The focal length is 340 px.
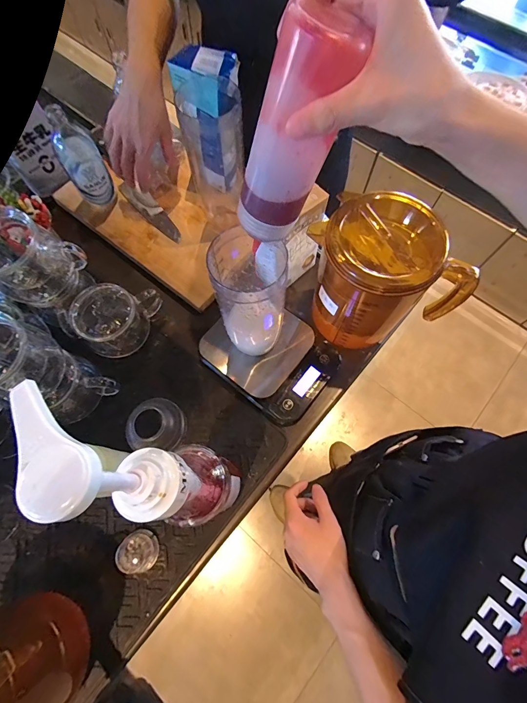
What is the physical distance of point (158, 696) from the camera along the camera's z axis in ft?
3.40

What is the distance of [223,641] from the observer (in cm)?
111.3

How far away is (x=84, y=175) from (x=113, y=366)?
324 mm

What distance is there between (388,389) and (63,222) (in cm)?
123.6

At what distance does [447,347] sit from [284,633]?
4.016 ft

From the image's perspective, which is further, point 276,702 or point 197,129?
point 276,702

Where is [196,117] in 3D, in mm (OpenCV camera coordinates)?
(-107, -372, 541)

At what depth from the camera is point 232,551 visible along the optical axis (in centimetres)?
118.7

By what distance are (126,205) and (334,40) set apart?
1.788ft

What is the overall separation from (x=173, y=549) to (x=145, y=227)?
21.20 inches

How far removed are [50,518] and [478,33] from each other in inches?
51.36

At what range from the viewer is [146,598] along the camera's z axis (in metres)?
0.45

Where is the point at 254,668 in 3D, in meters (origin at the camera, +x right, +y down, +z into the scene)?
(-0.029, 1.010, 1.086)

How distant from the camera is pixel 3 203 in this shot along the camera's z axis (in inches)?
20.23

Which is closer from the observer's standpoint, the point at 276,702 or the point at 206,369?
the point at 206,369

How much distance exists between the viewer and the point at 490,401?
136.4 centimetres

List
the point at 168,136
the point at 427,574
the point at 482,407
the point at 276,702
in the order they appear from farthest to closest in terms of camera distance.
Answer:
1. the point at 482,407
2. the point at 276,702
3. the point at 168,136
4. the point at 427,574

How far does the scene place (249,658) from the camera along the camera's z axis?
109.5 centimetres

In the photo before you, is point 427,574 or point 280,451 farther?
point 280,451

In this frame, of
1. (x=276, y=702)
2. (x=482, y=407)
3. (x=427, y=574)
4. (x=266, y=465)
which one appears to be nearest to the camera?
(x=427, y=574)

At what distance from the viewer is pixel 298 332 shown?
0.55 metres

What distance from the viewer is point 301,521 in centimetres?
46.1

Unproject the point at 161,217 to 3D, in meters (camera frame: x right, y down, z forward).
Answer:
(-0.190, -0.248, 0.633)
